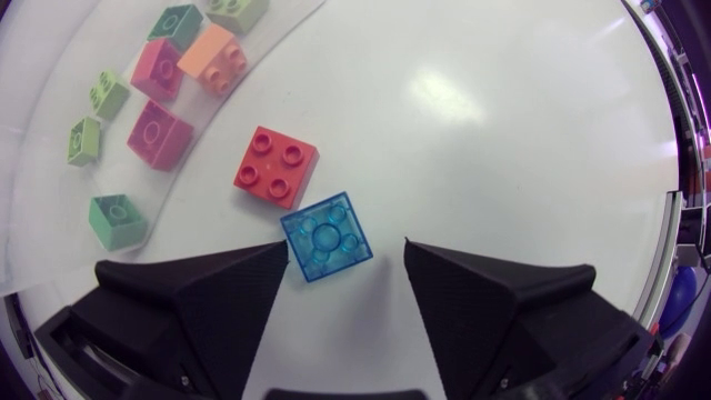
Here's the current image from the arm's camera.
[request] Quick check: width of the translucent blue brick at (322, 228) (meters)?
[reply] 0.032m
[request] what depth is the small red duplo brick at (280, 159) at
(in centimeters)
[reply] 11.3cm
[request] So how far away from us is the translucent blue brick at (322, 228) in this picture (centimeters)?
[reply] 10.9cm
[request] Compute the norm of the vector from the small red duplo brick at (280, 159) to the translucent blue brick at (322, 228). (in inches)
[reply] 1.5in
